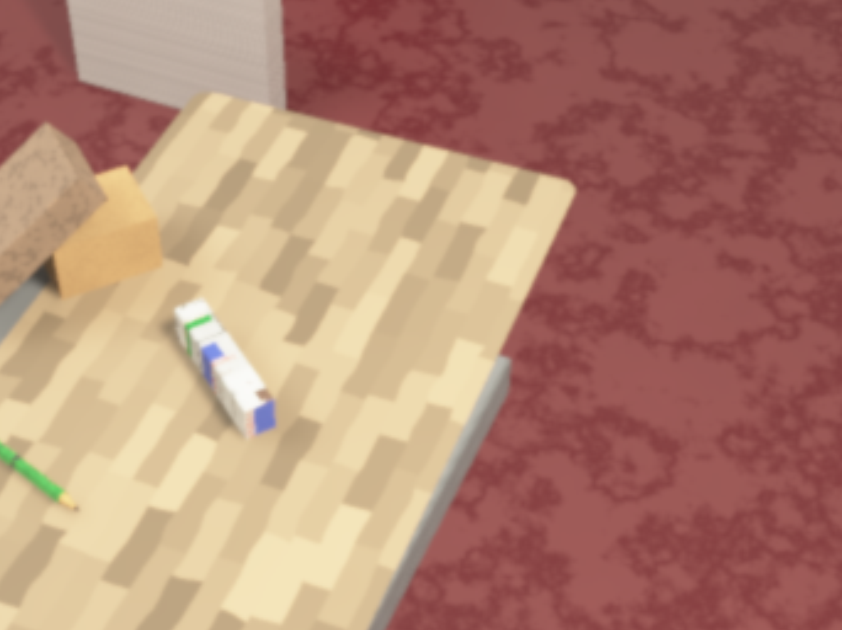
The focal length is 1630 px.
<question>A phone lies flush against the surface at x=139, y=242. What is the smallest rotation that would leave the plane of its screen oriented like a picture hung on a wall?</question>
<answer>roughly 0°</answer>
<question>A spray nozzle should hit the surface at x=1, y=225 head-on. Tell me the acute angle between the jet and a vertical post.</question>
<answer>roughly 36°</answer>
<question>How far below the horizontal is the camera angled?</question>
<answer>roughly 45°</answer>
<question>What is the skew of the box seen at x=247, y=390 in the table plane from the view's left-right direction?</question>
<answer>roughly 59°</answer>
